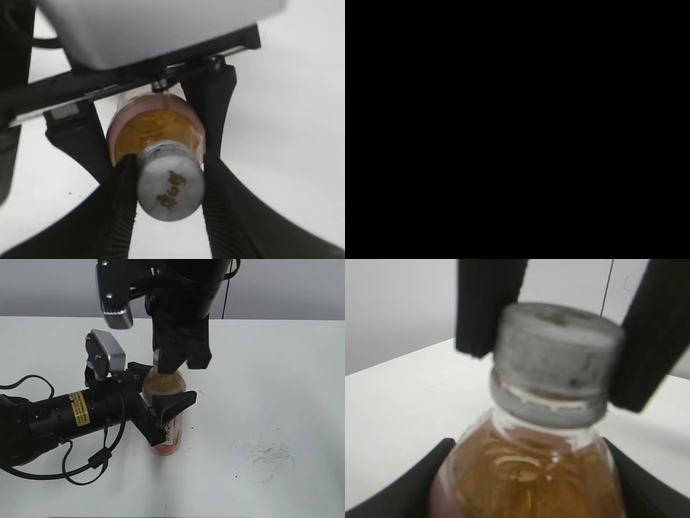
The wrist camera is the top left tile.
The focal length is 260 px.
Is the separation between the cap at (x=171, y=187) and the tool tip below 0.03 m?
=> yes
